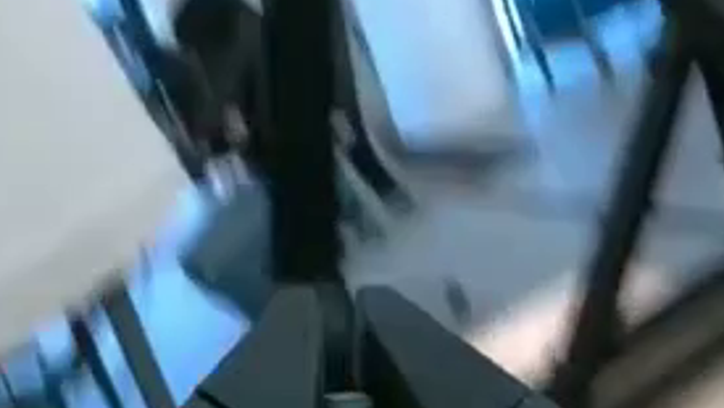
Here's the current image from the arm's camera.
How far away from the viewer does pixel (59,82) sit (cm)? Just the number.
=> 23
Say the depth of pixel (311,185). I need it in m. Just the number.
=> 0.42
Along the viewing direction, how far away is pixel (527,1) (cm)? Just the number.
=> 458
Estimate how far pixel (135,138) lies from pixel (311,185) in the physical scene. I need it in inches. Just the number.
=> 7
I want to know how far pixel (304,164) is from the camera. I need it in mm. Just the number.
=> 420
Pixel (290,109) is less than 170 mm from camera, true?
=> No.
